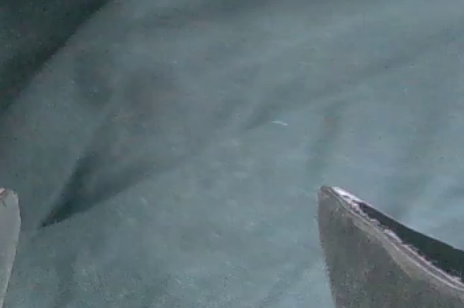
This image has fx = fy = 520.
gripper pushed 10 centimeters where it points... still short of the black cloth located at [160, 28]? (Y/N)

N.

